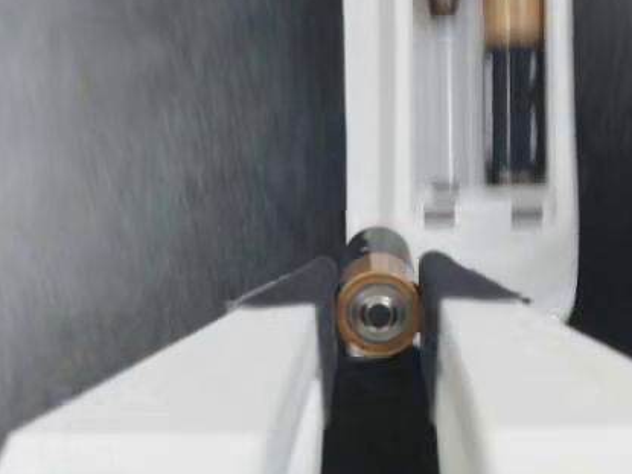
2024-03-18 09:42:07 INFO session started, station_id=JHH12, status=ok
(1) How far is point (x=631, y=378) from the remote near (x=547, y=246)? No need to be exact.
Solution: Just about 14 cm.
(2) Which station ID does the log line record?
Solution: JHH12
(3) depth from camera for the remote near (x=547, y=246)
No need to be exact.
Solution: Roughly 22 cm.
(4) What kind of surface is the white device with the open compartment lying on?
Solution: The white device is lying on a dark surface.
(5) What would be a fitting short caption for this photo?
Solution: Gripper holding a battery
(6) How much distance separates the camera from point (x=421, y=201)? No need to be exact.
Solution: Approximately 22 cm.
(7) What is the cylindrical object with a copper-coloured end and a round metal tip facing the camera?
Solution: It is a battery.
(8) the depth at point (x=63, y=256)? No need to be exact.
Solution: Maybe 25 cm.
